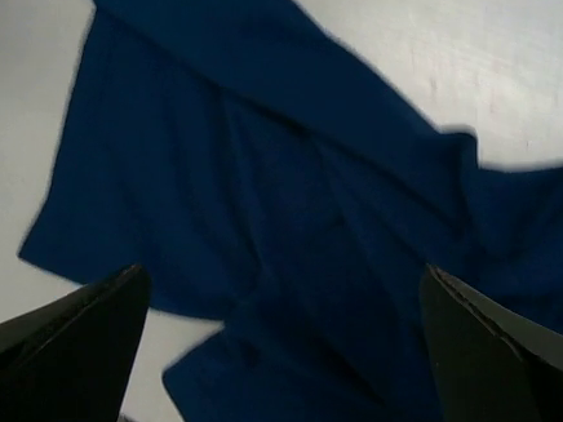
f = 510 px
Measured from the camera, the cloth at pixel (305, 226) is 29.9 centimeters away.
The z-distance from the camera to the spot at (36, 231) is 37.1 centimeters.
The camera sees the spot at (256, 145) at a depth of 30.7 centimeters.
